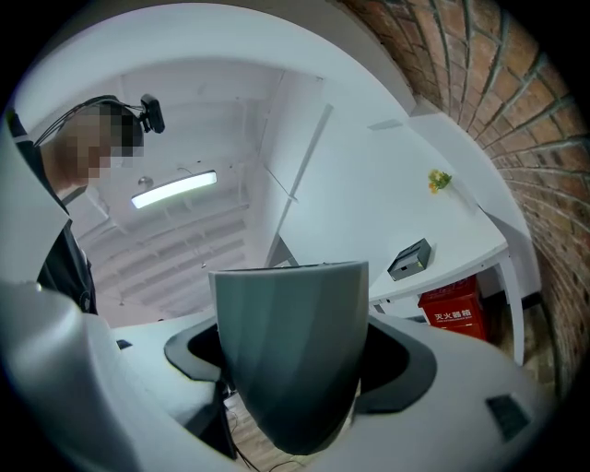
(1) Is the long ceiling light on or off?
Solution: The ceiling light is on.
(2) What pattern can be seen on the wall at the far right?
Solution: A brick pattern
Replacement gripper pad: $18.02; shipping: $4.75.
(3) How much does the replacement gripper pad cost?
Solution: $18.02
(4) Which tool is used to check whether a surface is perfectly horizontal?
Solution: A spirit level
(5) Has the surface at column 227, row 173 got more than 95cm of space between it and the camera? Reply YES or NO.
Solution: YES
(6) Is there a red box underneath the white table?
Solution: Yes, there is a red box under the table.
